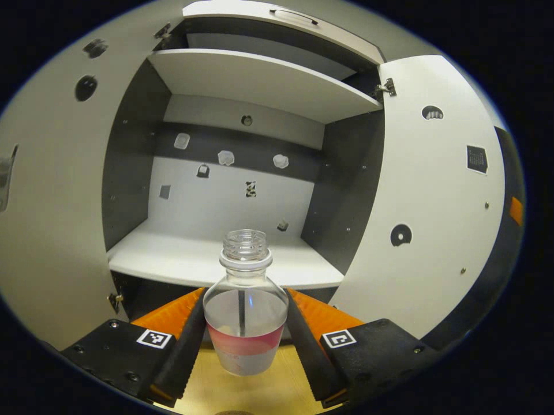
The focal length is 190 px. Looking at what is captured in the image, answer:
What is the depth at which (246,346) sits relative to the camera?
0.092 meters

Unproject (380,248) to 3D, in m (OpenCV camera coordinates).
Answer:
(0.182, 0.077, 0.277)

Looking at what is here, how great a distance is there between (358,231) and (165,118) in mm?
569

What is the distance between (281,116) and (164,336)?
55.5 cm

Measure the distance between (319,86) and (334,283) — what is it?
1.471 ft

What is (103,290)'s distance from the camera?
159mm

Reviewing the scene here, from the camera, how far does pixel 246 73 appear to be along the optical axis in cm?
27.8

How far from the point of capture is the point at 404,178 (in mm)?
257

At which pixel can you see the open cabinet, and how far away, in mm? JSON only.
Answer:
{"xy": [187, 255], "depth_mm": 309}

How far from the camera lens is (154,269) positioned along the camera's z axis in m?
0.226

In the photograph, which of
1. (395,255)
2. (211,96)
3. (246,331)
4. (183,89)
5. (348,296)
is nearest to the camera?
(246,331)

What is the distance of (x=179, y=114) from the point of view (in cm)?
39.0

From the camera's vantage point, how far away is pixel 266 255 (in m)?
0.104

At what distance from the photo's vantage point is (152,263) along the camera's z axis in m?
0.241

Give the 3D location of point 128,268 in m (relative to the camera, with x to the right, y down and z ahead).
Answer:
(-0.221, 0.107, 0.200)

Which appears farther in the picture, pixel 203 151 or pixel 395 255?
pixel 203 151

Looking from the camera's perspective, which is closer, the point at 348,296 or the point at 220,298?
the point at 220,298

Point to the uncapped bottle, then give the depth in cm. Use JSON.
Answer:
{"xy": [244, 314], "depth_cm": 9.3}

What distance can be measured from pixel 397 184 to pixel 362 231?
0.406 feet
